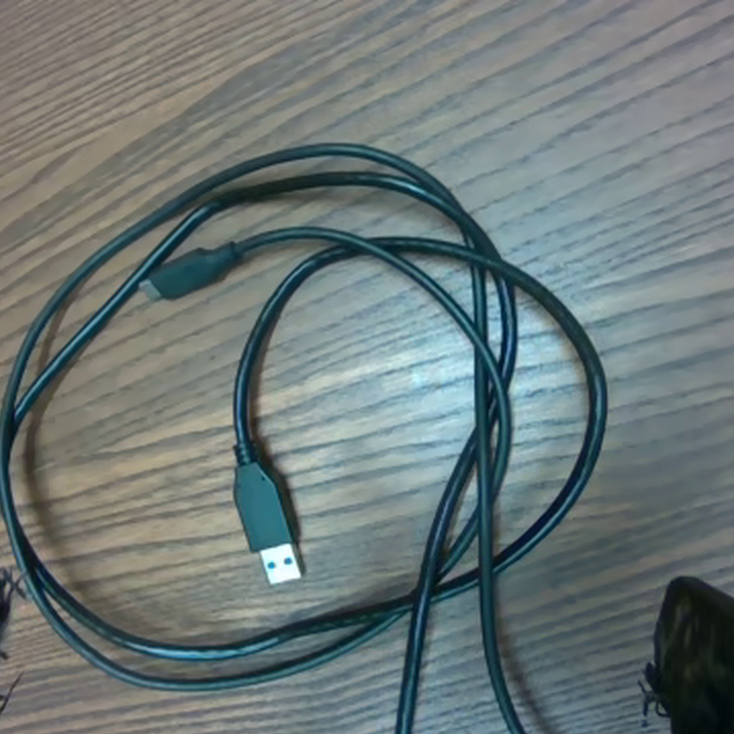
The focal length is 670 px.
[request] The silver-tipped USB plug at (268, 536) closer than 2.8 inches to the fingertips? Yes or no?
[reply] No
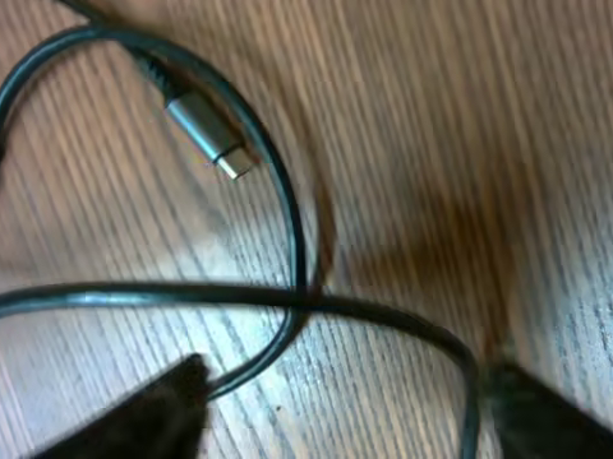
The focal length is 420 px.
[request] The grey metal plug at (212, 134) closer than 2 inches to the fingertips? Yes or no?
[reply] No
